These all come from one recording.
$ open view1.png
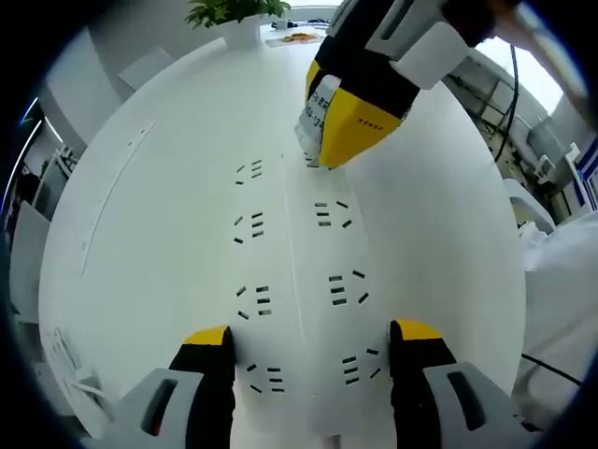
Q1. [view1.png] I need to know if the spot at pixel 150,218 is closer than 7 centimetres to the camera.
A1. nope

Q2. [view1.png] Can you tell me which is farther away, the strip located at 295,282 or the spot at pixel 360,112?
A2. strip located at 295,282

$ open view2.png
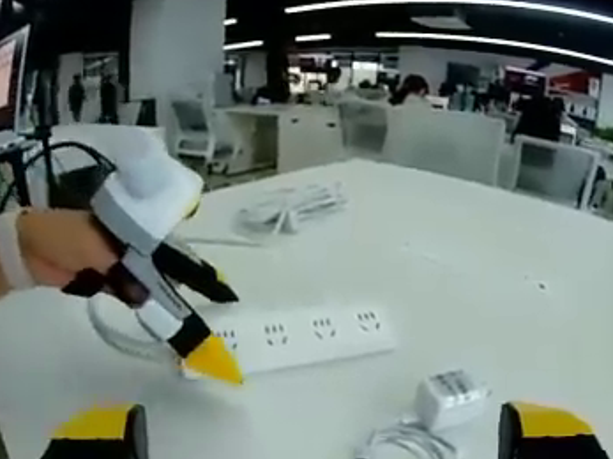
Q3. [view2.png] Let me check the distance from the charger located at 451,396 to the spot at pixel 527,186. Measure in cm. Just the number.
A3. 159

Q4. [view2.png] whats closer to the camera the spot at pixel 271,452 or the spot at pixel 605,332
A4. spot at pixel 271,452

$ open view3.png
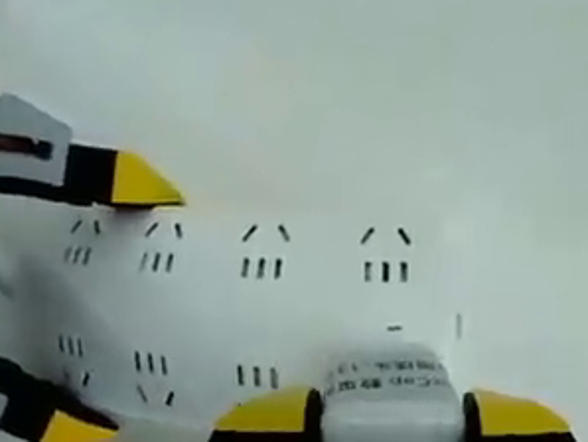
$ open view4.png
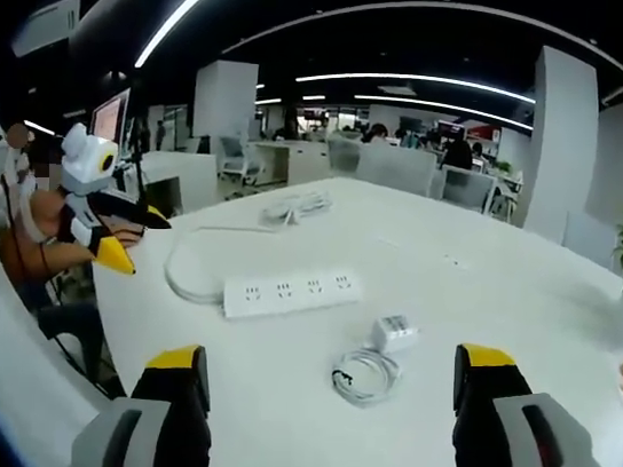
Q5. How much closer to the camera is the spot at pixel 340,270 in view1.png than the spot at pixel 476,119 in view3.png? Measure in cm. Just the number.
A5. 7

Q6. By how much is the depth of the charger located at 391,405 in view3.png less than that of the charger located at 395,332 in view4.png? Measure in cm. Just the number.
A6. 16

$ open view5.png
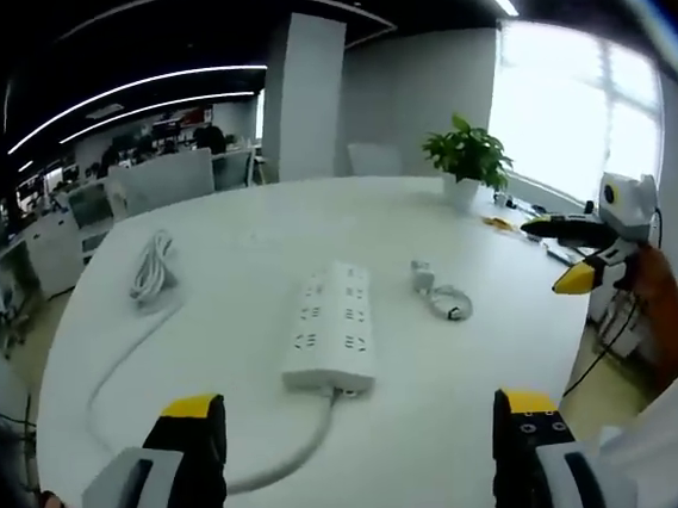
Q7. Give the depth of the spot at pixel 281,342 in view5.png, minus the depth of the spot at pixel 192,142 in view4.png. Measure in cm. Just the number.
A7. -249

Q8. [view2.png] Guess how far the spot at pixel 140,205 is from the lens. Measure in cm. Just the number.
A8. 25

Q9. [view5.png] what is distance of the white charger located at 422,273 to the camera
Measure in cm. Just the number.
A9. 37

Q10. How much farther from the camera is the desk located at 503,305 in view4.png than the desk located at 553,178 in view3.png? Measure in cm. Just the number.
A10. 17

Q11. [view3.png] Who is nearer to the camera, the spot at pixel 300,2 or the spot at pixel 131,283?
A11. spot at pixel 131,283

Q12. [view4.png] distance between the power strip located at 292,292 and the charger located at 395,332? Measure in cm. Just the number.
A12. 15

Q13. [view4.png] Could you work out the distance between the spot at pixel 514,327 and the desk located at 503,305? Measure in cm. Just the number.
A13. 6

